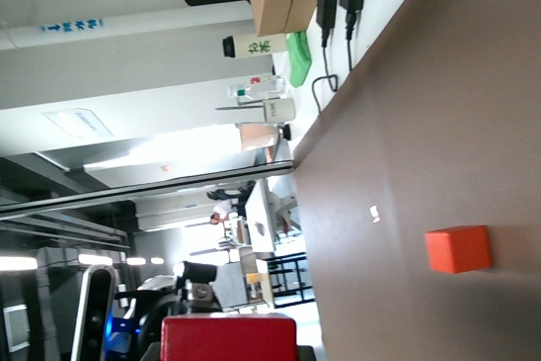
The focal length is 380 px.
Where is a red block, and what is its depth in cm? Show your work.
Pixel: (458, 249)
Opposite edges: (455, 228), (461, 271)
Size in pixels = √((461 − 455)² + (271 − 228)²) = 43 px
True size ≈ 5.0 cm
Depth = focal length × true size / size in pixels = 380 × 5.0 / 43 = 44.2 cm
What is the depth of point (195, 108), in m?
2.954
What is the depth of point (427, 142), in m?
0.527
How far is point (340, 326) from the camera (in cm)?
112.8
